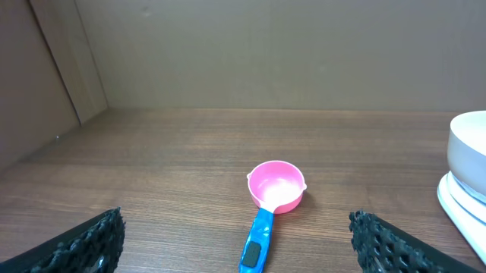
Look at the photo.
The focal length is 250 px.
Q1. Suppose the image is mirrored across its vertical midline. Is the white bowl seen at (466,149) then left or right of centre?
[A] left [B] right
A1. A

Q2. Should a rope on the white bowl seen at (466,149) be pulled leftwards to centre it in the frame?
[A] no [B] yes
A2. B

